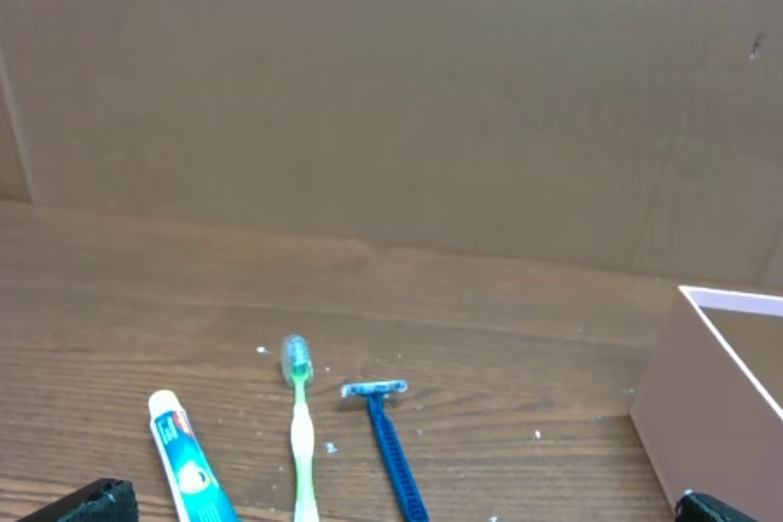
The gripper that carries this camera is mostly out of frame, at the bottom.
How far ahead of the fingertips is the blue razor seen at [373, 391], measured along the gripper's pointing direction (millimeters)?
241
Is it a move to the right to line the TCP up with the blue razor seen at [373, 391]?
No
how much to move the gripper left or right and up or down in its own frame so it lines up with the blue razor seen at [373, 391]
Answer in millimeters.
17 to the left, then 137 down
